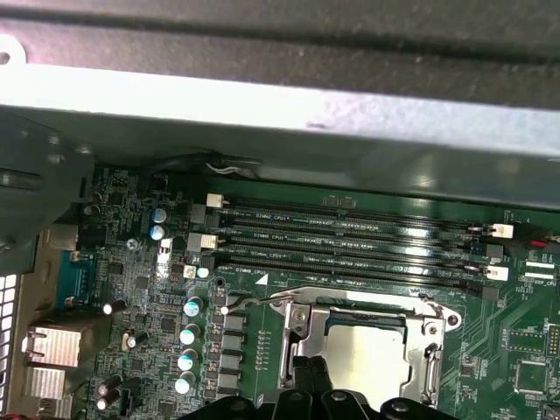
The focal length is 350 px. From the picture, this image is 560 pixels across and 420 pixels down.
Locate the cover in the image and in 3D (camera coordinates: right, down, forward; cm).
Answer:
(314,334), at (1.8, 6.2, 17.8)

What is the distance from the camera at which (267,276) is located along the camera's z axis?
186mm

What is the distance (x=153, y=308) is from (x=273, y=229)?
7.8 centimetres

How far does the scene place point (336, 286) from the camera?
184 millimetres

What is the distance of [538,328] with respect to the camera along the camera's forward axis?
183mm

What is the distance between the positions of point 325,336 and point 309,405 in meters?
0.082

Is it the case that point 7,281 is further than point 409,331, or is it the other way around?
point 409,331

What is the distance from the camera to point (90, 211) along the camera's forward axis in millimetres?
185

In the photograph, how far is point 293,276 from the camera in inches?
7.28

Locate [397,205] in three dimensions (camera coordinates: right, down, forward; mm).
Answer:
(62, -5, 183)

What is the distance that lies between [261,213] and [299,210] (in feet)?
0.067

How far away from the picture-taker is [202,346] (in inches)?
7.32

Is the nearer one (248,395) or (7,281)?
(7,281)

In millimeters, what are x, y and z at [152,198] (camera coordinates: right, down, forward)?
(-69, -9, 187)

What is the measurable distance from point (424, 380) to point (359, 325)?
0.045 metres

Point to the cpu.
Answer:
(367,354)

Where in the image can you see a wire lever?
(249, 300)

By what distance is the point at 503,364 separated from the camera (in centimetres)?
18.3

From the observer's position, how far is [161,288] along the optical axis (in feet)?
0.614
